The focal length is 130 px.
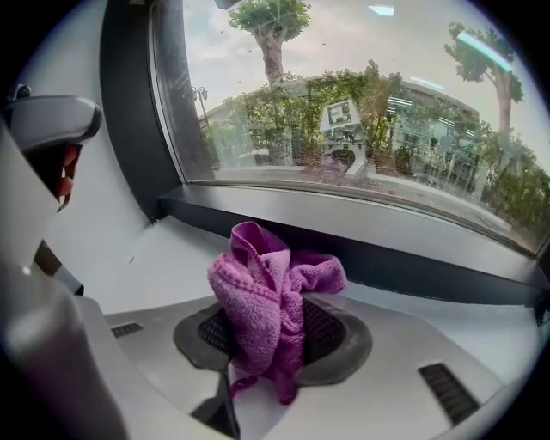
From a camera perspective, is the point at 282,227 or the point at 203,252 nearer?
the point at 282,227

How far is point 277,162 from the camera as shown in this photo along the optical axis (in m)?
0.175

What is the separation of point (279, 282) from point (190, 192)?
243mm

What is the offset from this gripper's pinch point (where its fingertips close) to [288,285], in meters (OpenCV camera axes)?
(0.017, -0.008, -0.019)

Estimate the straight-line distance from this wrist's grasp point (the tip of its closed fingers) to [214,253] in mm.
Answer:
93

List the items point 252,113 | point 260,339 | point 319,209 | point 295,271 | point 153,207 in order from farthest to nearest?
point 153,207, point 252,113, point 319,209, point 295,271, point 260,339

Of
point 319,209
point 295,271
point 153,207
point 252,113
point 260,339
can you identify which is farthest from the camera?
point 153,207

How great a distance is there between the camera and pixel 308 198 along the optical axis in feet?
0.452

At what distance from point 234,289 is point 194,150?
0.987ft

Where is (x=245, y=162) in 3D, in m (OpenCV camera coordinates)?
(-0.048, -0.100, 0.200)

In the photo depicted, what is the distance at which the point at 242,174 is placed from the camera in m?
0.213

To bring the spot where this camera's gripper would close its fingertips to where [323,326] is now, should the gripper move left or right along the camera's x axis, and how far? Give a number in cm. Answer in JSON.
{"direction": "right", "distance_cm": 3.7}

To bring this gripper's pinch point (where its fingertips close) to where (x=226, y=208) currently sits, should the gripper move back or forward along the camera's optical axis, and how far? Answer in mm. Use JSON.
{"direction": "forward", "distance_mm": 38}

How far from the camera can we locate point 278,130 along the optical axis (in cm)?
14.8

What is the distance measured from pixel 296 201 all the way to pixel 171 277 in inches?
7.24

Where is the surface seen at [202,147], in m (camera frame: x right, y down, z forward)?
(-0.147, -0.156, 0.223)

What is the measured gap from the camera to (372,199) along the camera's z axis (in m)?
0.122

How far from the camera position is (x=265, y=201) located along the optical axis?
5.72 inches

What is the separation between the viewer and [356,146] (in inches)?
4.64

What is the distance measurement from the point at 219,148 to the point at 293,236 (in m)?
0.212

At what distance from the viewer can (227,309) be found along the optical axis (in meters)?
0.067

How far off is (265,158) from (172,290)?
0.707ft

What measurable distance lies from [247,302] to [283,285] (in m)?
0.029

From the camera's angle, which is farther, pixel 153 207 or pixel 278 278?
pixel 153 207

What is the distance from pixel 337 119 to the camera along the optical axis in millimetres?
111

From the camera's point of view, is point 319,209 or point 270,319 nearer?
point 270,319

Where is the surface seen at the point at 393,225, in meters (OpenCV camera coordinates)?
(0.100, 0.002, 0.087)
